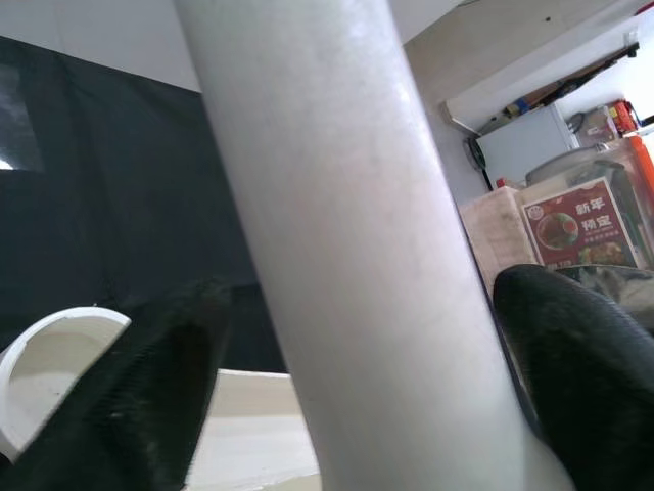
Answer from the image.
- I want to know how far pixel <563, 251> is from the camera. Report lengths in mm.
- 921 mm
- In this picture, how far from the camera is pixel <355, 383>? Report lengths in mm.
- 63 mm
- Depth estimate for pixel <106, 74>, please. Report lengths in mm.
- 245 mm
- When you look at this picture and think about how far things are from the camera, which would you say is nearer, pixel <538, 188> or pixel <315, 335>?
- pixel <315, 335>
